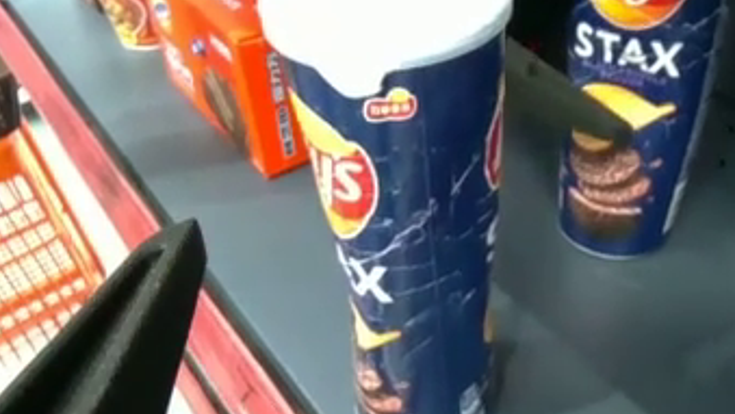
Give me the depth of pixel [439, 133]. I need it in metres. 0.188 m from the camera.
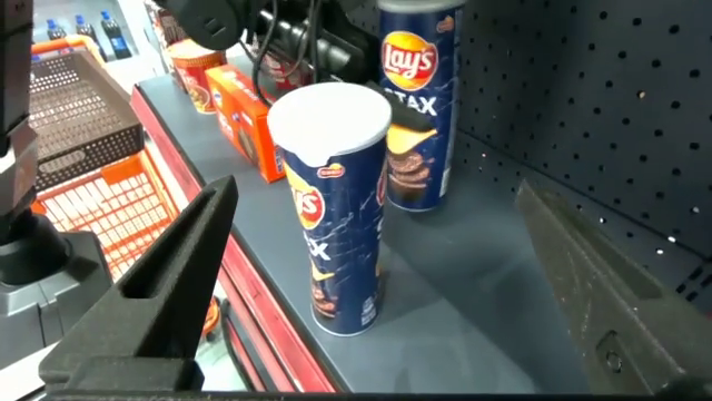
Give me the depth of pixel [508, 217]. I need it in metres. 0.424 m from the camera.
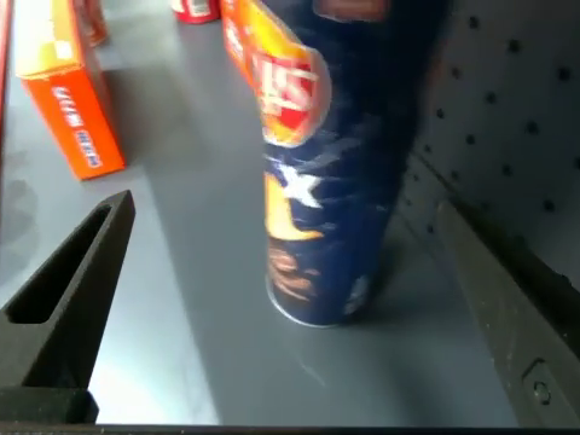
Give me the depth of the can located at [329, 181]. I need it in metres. 0.142 m from the camera.
